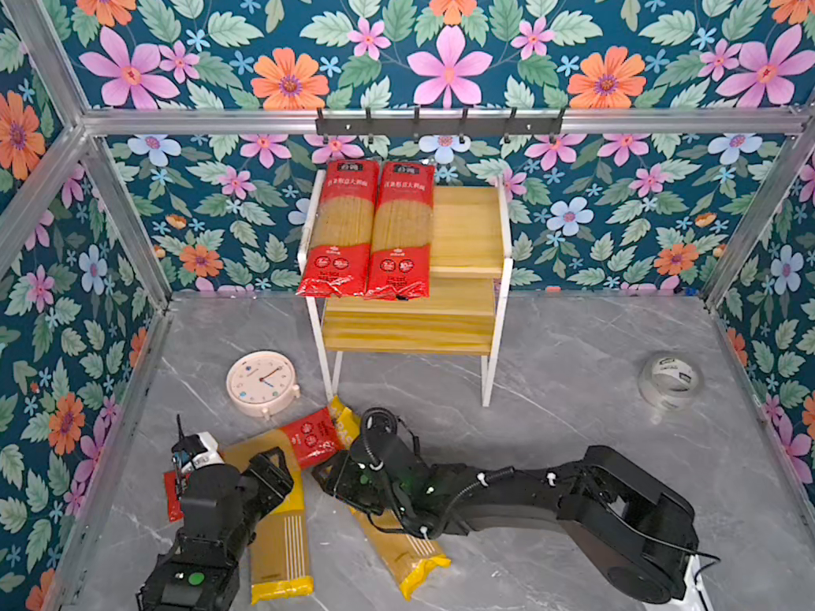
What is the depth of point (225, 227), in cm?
114.2
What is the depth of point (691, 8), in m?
0.827
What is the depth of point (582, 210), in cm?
111.4
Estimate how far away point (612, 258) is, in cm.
120.6
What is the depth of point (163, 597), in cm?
58.4
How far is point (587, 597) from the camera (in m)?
0.853
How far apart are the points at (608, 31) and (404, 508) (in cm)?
74.0
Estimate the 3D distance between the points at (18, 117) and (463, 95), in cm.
66.5
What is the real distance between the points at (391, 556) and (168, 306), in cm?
74.7
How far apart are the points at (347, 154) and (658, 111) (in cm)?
52.4
